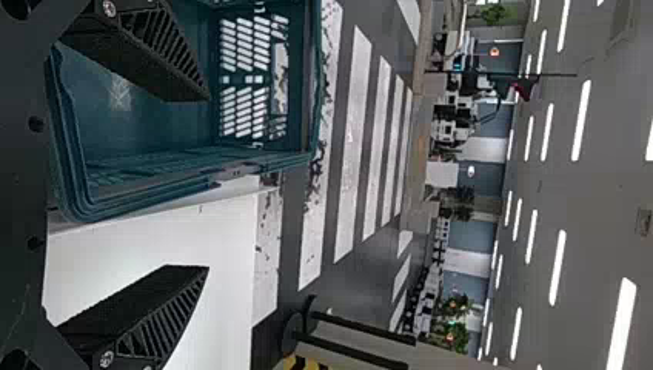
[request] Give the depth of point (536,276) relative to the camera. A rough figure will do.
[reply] 6.7 metres
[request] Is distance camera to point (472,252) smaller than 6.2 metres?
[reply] No
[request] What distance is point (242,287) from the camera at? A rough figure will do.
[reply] 0.6 metres
